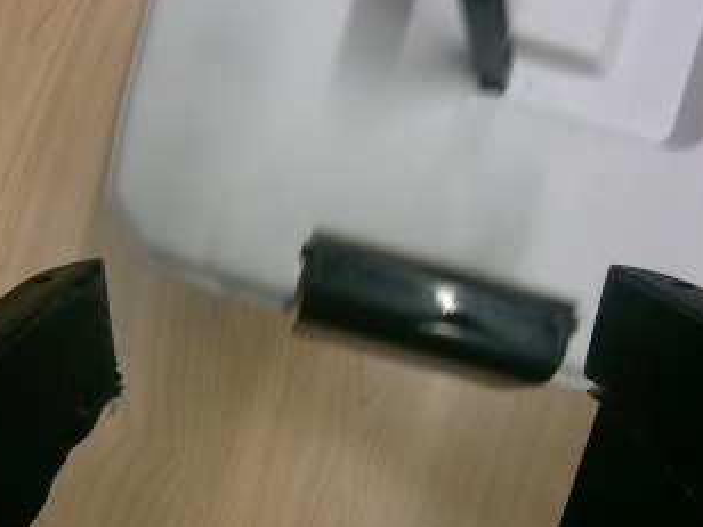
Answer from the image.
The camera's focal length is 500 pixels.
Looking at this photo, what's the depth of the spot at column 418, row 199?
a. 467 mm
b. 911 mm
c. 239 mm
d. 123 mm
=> d
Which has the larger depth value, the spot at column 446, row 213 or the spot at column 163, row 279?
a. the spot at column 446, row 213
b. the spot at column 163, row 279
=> b
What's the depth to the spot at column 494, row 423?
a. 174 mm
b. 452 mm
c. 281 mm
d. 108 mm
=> c
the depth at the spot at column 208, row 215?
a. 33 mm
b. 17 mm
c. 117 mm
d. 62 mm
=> c
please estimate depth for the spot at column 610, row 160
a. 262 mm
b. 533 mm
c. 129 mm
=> c
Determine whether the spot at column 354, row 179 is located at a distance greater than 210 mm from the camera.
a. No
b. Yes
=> a
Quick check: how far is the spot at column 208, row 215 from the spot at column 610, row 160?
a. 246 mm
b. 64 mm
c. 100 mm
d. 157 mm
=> c
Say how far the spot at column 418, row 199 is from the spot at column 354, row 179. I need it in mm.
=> 16 mm
